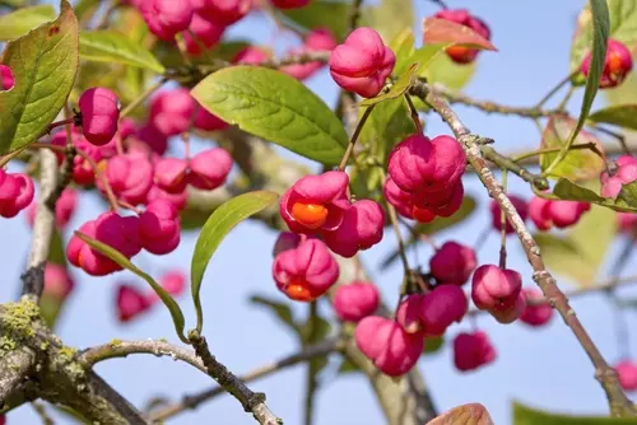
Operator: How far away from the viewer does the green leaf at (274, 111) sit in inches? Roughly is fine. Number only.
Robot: 13
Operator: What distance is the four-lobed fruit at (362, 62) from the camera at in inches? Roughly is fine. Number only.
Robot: 11
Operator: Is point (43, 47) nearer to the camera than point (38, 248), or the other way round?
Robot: point (43, 47)
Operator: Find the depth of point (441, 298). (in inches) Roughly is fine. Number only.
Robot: 13
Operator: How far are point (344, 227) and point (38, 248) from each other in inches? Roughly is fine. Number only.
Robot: 3
